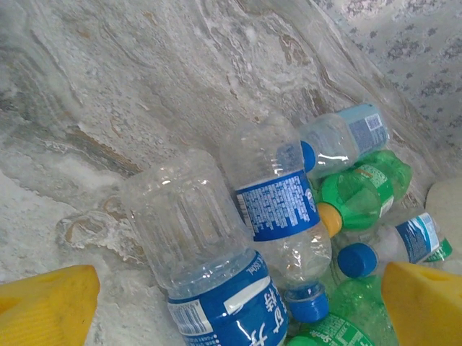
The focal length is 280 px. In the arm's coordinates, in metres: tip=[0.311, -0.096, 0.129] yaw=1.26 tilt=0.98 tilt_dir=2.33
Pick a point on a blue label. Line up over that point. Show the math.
Blue label: pixel (278, 207)
Going straight down, the gripper lands at: (133, 280)
Error right in the picture ≈ 0.077 m
Error up in the picture ≈ 0.049 m
Picture right, in the arm's axes = (cos(yaw), sin(yaw)) = (cos(1.26), sin(1.26)) = (0.306, 0.952)
Picture up, in the arm's axes = (-sin(yaw), cos(yaw)) = (-0.952, 0.306)
Move = error right * picture right + error up * picture up = 0.077 * (0.306, 0.952) + 0.049 * (-0.952, 0.306) = (-0.023, 0.088) m
Goal = tip + move = (0.311, -0.096) + (-0.023, 0.088) = (0.288, -0.008) m
Length of the move = sqrt((-0.023)^2 + 0.088^2) = 0.091 m
Lined up before moving (within 0.02 m)? 0.091 >= 0.02, so no
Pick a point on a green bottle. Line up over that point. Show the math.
Green bottle: pixel (356, 194)
Going straight down, the gripper lands at: (133, 280)
Error right in the picture ≈ 0.173 m
Error up in the picture ≈ 0.073 m
Picture right, in the arm's axes = (cos(yaw), sin(yaw)) = (cos(1.26), sin(1.26)) = (0.306, 0.952)
Picture up, in the arm's axes = (-sin(yaw), cos(yaw)) = (-0.952, 0.306)
Move = error right * picture right + error up * picture up = 0.173 * (0.306, 0.952) + 0.073 * (-0.952, 0.306) = (-0.017, 0.187) m
Goal = tip + move = (0.311, -0.096) + (-0.017, 0.187) = (0.294, 0.091) m
Length of the move = sqrt((-0.017)^2 + 0.187^2) = 0.188 m
Lined up before moving (within 0.02 m)? 0.188 >= 0.02, so no
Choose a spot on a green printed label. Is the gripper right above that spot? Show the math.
Green printed label: pixel (334, 331)
Going straight down, the gripper lands at: (133, 280)
Error right in the picture ≈ 0.132 m
Error up in the picture ≈ -0.033 m
Picture right, in the arm's axes = (cos(yaw), sin(yaw)) = (cos(1.26), sin(1.26)) = (0.306, 0.952)
Picture up, in the arm's axes = (-sin(yaw), cos(yaw)) = (-0.952, 0.306)
Move = error right * picture right + error up * picture up = 0.132 * (0.306, 0.952) + (-0.033) * (-0.952, 0.306) = (0.072, 0.116) m
Goal = tip + move = (0.311, -0.096) + (0.072, 0.116) = (0.383, 0.020) m
Length of the move = sqrt(0.072^2 + 0.116^2) = 0.137 m
Lined up (within 0.02 m)? 0.137 >= 0.02, so no
